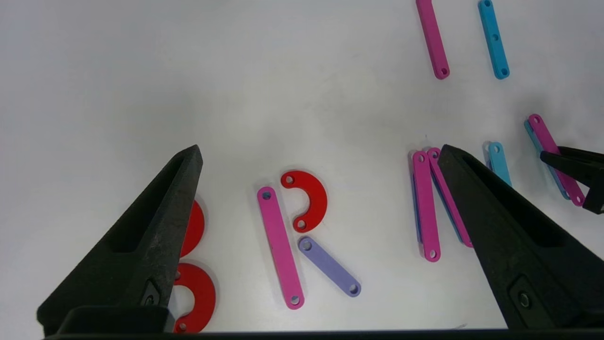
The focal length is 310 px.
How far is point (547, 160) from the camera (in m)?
0.382
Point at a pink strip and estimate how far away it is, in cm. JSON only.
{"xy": [267, 196], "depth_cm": 33.1}
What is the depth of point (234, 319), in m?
0.311
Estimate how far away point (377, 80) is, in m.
0.380
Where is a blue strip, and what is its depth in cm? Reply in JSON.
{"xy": [487, 22], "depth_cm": 41.8}
